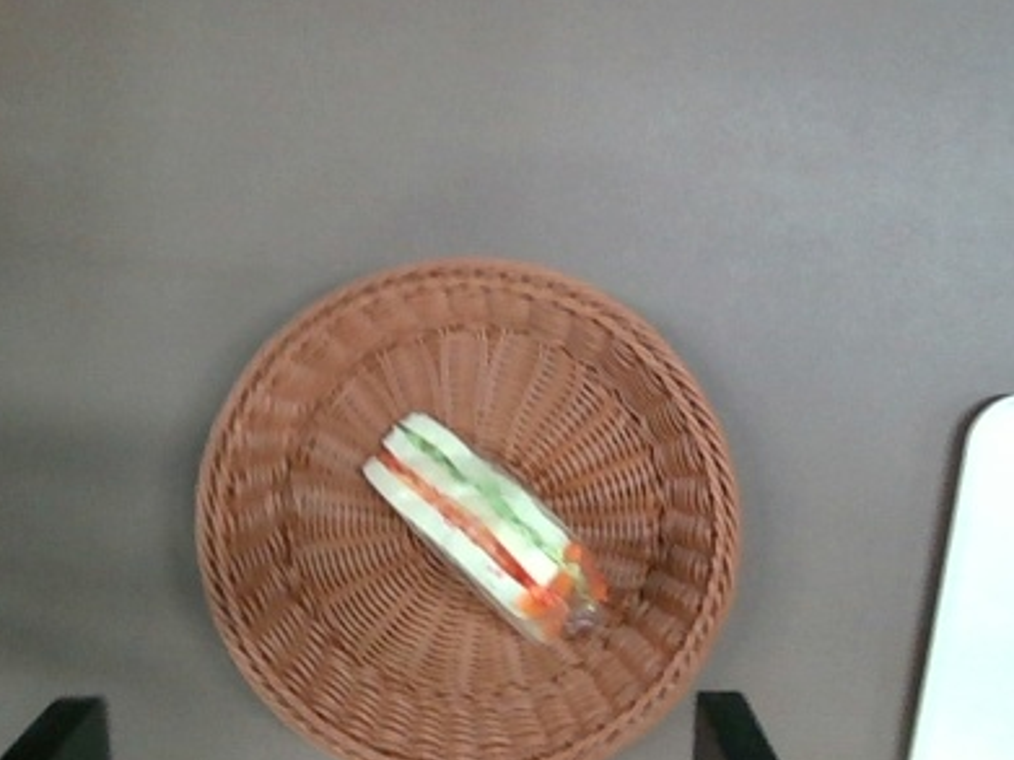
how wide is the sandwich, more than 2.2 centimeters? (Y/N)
Y.
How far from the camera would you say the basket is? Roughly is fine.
Roughly 59 centimeters.
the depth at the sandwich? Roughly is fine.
Roughly 50 centimeters.
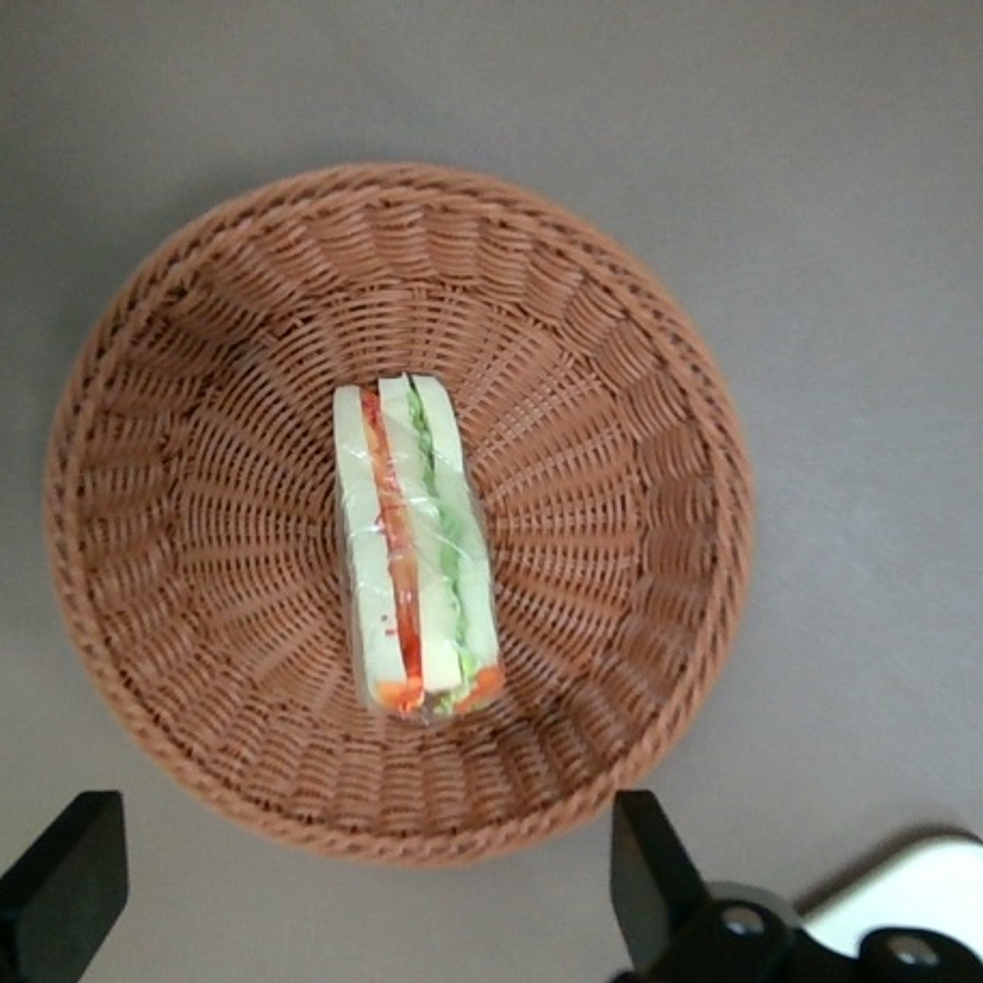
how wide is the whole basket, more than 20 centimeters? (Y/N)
Y.
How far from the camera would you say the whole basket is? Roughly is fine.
Roughly 37 centimeters.
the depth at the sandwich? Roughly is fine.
Roughly 30 centimeters.
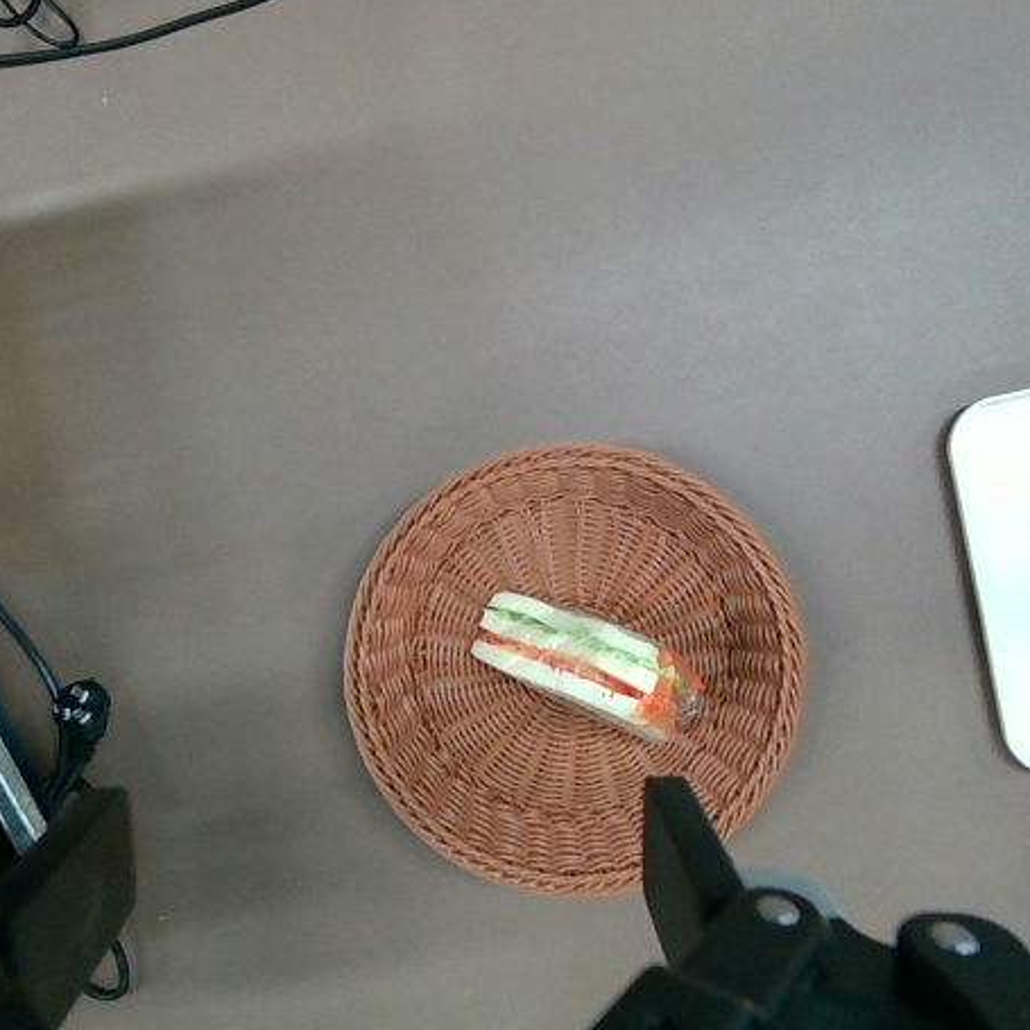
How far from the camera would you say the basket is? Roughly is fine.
Roughly 60 centimeters.
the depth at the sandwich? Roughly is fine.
Roughly 52 centimeters.
